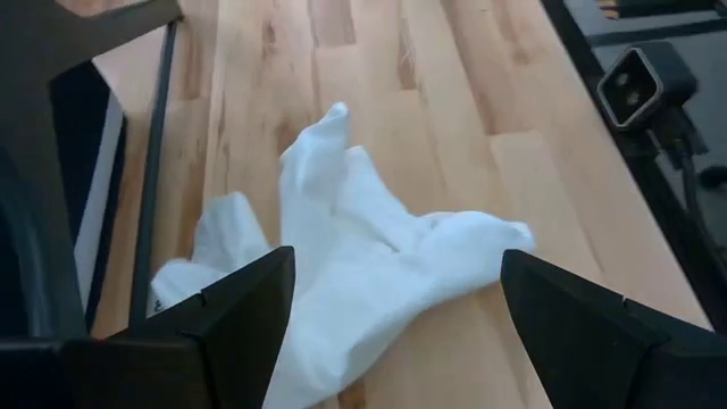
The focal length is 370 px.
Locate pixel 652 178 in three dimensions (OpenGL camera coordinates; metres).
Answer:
(0.205, 0.021, -0.261)

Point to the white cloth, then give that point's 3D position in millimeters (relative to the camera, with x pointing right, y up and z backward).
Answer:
(365, 267), at (-1, -35, -217)

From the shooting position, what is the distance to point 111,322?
236 millimetres

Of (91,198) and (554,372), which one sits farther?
(91,198)

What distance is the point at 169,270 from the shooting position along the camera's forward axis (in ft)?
0.691

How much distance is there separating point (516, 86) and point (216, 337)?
321 mm

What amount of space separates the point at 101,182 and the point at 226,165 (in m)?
0.087

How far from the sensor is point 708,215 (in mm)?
239

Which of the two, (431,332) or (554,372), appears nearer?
(554,372)

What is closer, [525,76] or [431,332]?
[431,332]

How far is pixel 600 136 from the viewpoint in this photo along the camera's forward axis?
0.286 m

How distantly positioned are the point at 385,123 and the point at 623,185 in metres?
0.183

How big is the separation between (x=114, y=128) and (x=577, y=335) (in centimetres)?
33.6

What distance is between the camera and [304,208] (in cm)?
23.8

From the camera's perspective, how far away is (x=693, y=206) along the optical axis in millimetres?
235

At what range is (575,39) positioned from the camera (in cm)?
33.2

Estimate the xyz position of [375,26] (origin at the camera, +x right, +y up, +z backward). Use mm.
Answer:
(9, 176, -356)

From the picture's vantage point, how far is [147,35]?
0.366 m
